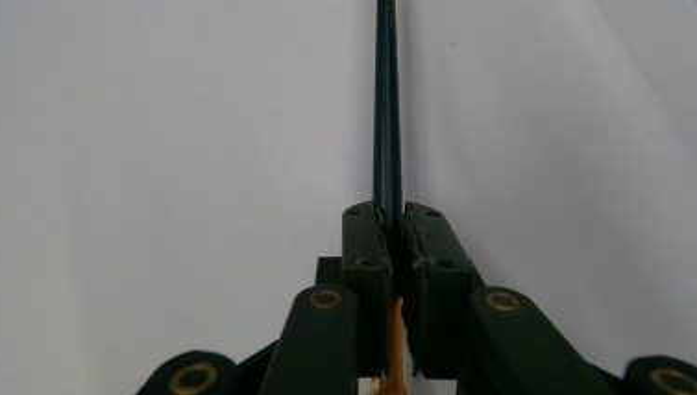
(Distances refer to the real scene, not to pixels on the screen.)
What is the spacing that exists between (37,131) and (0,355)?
0.255 ft

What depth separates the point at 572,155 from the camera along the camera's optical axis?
0.413ft

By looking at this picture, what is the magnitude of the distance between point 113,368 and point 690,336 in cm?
16.9

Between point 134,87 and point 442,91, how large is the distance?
0.112 meters

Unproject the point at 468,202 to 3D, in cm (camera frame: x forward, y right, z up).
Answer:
(12.5, 3.7, -0.1)

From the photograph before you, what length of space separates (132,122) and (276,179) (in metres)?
0.059

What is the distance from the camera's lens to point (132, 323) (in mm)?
126

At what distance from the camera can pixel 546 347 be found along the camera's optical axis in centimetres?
5.7

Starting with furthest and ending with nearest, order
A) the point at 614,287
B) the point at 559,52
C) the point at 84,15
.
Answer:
the point at 84,15
the point at 559,52
the point at 614,287

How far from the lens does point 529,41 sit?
5.40 inches

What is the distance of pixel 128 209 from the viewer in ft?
0.445

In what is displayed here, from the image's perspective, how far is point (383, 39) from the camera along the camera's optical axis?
130mm

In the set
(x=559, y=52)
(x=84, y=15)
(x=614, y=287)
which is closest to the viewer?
(x=614, y=287)

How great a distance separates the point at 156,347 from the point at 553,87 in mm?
152

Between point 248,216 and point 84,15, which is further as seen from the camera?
point 84,15

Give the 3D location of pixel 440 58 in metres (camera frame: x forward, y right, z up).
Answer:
(0.139, 0.032, 0.048)

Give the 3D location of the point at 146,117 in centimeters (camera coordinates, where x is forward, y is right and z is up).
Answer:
(14.4, -7.2, 2.9)

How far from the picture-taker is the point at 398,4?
0.146 meters

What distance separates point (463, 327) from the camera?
7.3 centimetres

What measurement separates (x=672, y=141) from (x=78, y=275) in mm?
195

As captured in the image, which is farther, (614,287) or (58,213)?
(58,213)

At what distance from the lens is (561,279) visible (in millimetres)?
117

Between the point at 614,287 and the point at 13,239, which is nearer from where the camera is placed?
the point at 614,287
